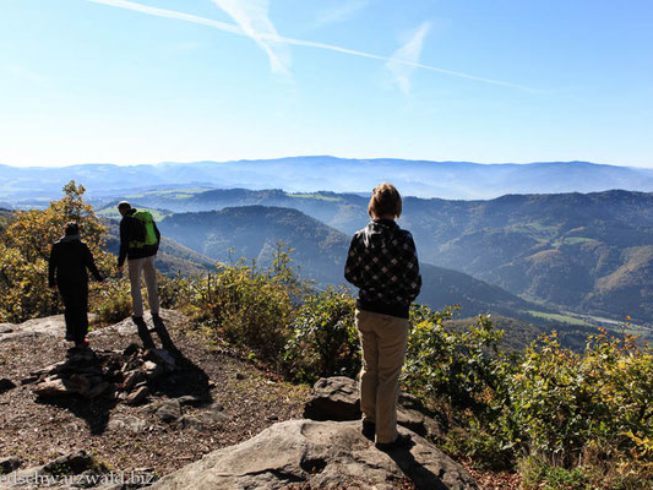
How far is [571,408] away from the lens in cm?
452

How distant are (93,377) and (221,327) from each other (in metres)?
3.33

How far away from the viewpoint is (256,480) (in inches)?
139

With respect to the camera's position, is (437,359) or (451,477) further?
(437,359)

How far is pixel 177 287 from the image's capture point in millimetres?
12337

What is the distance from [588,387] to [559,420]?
0.54 m

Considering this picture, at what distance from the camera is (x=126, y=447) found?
15.7 ft

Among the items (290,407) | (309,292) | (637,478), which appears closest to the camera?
(637,478)

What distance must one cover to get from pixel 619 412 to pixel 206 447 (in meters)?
5.05

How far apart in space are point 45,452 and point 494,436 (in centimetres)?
556

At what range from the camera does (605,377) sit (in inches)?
178

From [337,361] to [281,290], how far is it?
271 centimetres

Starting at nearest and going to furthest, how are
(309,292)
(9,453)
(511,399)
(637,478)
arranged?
(637,478), (9,453), (511,399), (309,292)

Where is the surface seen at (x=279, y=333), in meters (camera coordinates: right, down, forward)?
(-1.07, 2.06, 8.70)

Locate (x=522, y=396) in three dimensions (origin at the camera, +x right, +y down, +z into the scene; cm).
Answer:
(248, 192, 474)

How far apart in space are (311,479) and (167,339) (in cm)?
548

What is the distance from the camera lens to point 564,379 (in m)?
4.59

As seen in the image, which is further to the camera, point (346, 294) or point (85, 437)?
point (346, 294)

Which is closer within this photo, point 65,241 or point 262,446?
point 262,446

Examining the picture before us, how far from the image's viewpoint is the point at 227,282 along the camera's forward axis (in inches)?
390

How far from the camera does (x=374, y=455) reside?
396 centimetres

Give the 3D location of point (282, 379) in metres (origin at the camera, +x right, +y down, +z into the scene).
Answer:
(-0.86, 2.63, 7.35)

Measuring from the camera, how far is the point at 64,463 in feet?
12.8
